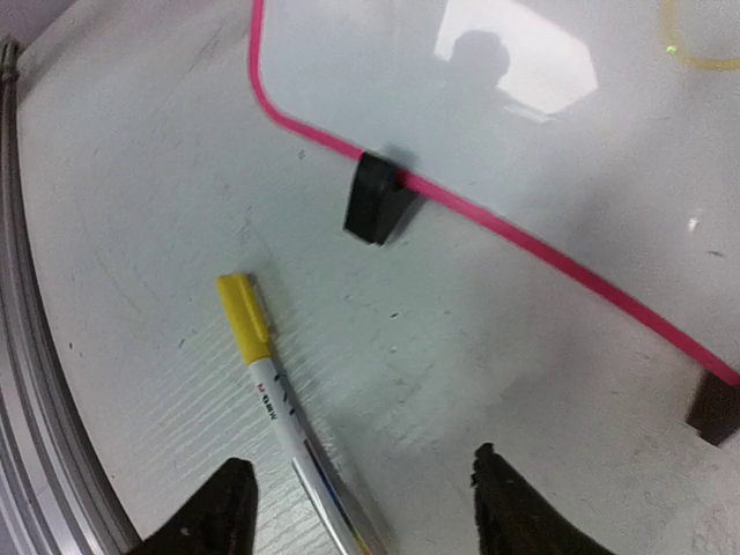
> From what you can see, is the yellow cap at pixel <237, 297> too wide to fit between fingers opened to 30mm?
no
> In terms of the image's left and right, which way does the whiteboard at pixel <574, 126> go to reach the yellow cap at pixel <237, 297>?
left
> Up or down: where is the whiteboard at pixel <574, 126> in the image relative to the yellow cap at pixel <237, 297>?
up
> Using the yellow cap at pixel <237, 297> as the baseline, is the whiteboard at pixel <574, 126> closer to the camera or farther from it?
closer
